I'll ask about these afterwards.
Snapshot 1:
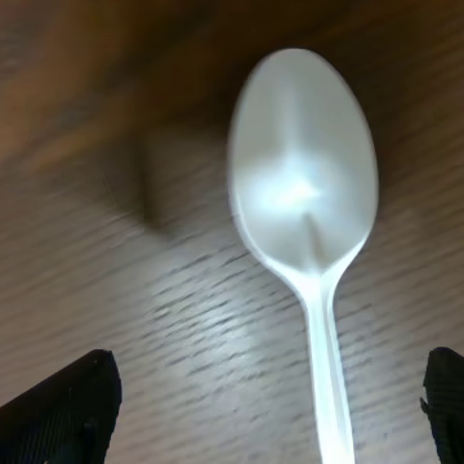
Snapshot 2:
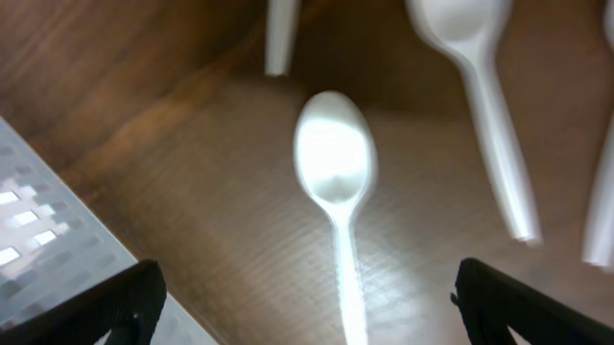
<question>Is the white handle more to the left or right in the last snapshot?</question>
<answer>right</answer>
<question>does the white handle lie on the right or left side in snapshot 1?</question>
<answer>right</answer>
